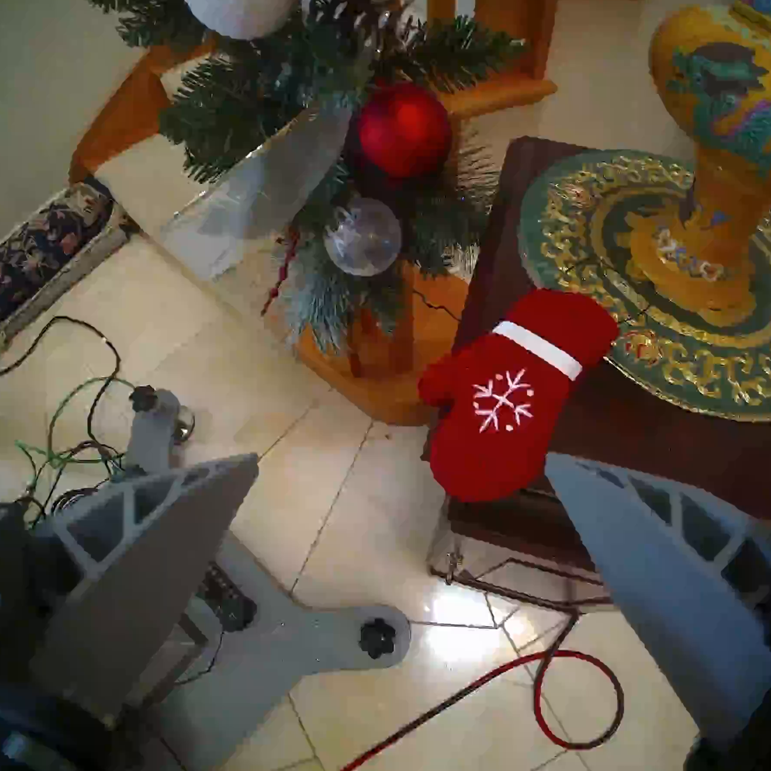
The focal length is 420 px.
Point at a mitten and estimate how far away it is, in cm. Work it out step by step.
Position in the image: (507, 384)
Edge pixels: (447, 356), (557, 416)
Span in pixels = sqrt((557 - 447)^2 + (416 - 356)^2) = 125 px
Real span ≈ 6.4 cm
Distance = focal length * real span / span in pixels = 420 * 6.4 / 125 = 21.5 cm
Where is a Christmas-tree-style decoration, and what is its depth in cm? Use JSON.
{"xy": [334, 50], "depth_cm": 20.9}
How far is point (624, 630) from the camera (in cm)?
70.7
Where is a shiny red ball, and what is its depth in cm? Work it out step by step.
Position in the image: (403, 122)
Edge pixels: (398, 83), (411, 177)
Span in pixels = sqrt((411 - 398)^2 + (177 - 83)^2) = 95 px
Real span ≈ 6.8 cm
Distance = focal length * real span / span in pixels = 420 * 6.8 / 95 = 30.1 cm
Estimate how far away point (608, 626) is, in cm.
71.3
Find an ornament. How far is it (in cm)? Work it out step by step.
Position in the image: (364, 244)
Edge pixels: (349, 273), (381, 202)
Span in pixels = sqrt((381 - 349)^2 + (273 - 202)^2) = 78 px
Real span ≈ 7.7 cm
Distance = focal length * real span / span in pixels = 420 * 7.7 / 78 = 41.5 cm
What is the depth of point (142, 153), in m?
1.337
